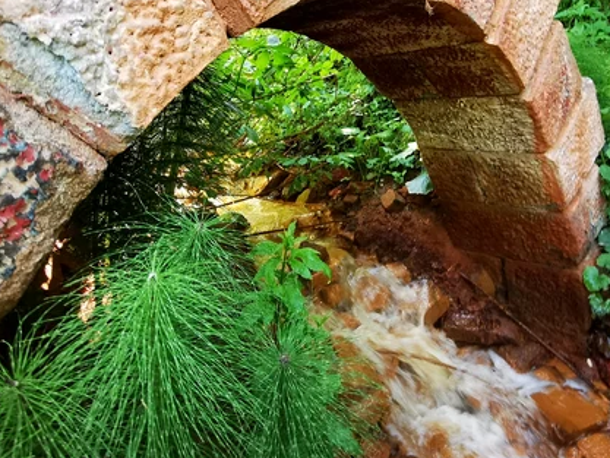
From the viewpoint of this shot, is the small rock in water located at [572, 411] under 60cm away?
nope
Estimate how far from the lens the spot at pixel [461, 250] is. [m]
approx. 1.656m
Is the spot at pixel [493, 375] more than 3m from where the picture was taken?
nope
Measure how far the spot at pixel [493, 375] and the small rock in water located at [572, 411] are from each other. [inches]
approx. 7.8in
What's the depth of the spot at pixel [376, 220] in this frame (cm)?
approx. 179.0cm
